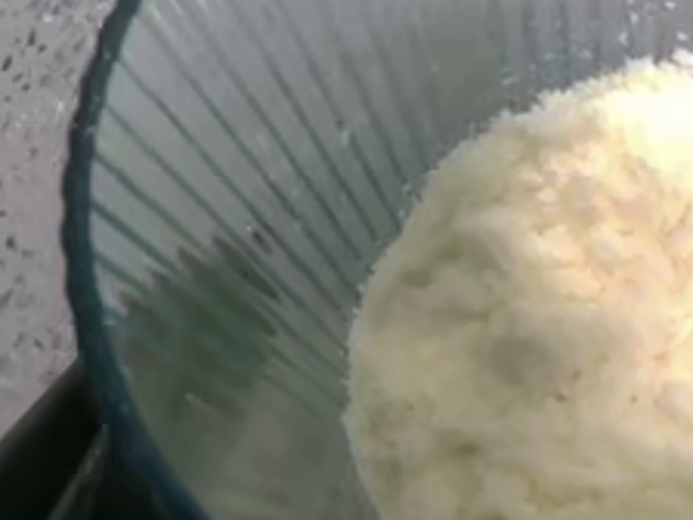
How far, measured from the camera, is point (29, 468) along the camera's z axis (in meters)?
0.094

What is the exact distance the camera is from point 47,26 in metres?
0.229

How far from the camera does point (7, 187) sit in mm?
214

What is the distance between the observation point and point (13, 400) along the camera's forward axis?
0.195m

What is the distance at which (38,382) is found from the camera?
195mm
